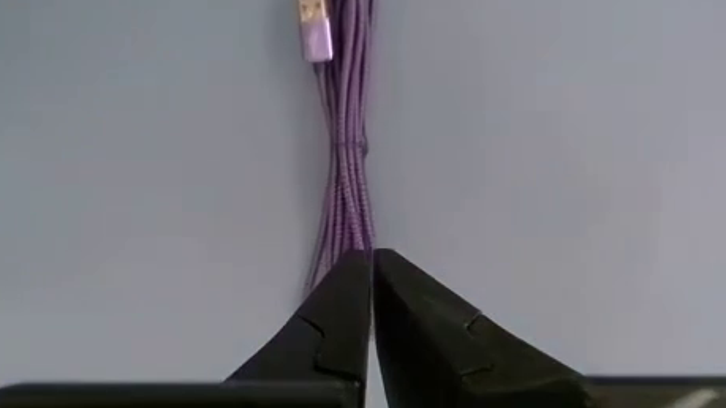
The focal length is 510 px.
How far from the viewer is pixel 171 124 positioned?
226 mm

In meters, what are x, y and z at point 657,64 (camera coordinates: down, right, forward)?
(-0.061, 0.128, 0.228)

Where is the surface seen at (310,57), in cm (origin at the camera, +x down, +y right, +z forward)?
(-6.0, -2.2, 20.8)

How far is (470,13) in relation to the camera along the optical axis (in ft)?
0.725

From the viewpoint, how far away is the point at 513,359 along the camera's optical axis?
0.212ft

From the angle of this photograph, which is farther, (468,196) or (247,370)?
(468,196)

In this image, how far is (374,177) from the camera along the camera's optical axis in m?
0.234

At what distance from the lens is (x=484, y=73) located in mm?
226

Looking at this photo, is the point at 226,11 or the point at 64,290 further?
the point at 64,290

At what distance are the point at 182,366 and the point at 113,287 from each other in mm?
52

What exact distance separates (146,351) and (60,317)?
4.5 centimetres

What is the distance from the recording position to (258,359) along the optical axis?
0.062 m

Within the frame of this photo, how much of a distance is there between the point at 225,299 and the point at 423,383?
0.187m

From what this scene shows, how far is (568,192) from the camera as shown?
0.783ft

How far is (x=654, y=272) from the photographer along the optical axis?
0.813 feet

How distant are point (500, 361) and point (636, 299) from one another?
0.219m

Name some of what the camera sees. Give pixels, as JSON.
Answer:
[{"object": "dark purple cable", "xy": [347, 146]}]

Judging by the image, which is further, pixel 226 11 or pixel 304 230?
pixel 304 230
